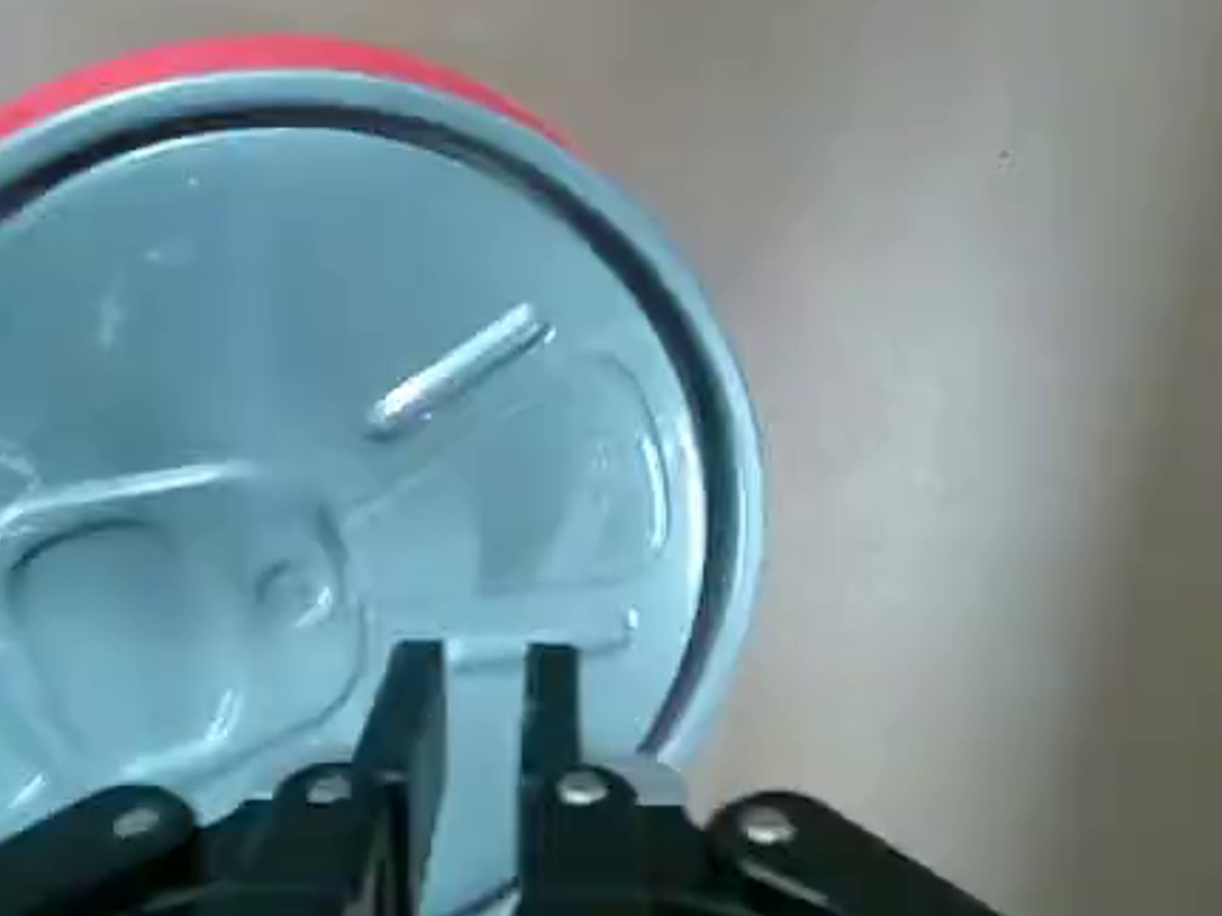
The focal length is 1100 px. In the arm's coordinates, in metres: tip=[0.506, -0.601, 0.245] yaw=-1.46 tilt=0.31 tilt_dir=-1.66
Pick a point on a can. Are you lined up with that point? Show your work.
Can: at (256, 361)
Where the gripper would land: (444, 609)
Offset right in the image ~ -0.028 m
Offset up in the image ~ 0.045 m
Image right, in the arm's axes = (cos(yaw), sin(yaw)) = (cos(-1.46), sin(-1.46)) = (0.111, -0.994)
Image up, in the arm's axes = (-sin(yaw), cos(yaw)) = (0.994, 0.111)
Move = offset right * image right + offset up * image up = -0.028 * (0.111, -0.994) + 0.045 * (0.994, 0.111) = (0.042, 0.033) m
Goal = tip + move = (0.506, -0.601) + (0.042, 0.033) = (0.548, -0.568) m
Distance to move = sqrt(0.042**2 + 0.033**2) = 0.053 m
Lined up (within 0.02 m)? 0.053 >= 0.02, so no
